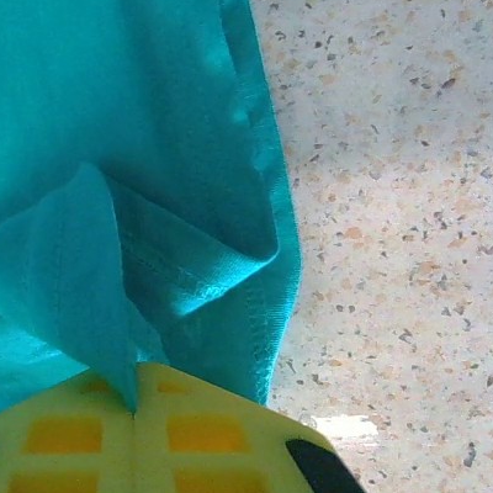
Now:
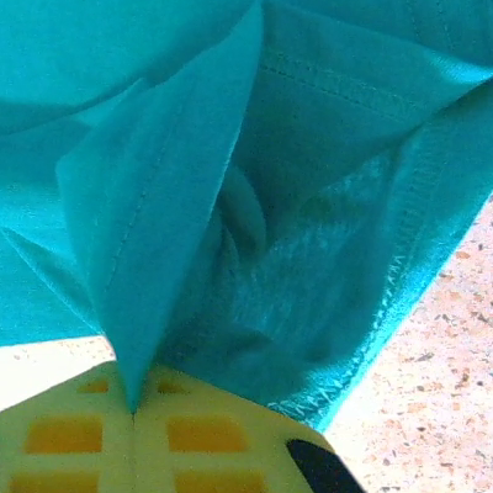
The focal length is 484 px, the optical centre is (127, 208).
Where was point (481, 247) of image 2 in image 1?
[349, 354]
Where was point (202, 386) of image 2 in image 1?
on the gripper
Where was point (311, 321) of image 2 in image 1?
hidden
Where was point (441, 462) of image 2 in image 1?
out of view
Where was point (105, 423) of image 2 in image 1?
on the gripper
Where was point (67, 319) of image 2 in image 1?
out of view
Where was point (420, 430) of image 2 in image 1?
out of view
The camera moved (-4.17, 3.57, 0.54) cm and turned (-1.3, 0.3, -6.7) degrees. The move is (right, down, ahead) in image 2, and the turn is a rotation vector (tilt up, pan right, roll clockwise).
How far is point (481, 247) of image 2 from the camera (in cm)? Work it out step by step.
In image 1: (349, 354)
Lens distortion: too large to triangulate
Depth ≈ 13.6 cm
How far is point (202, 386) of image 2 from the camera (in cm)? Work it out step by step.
In image 1: it moves with the camera, so can't triangulate
Depth ≈ 8.0 cm
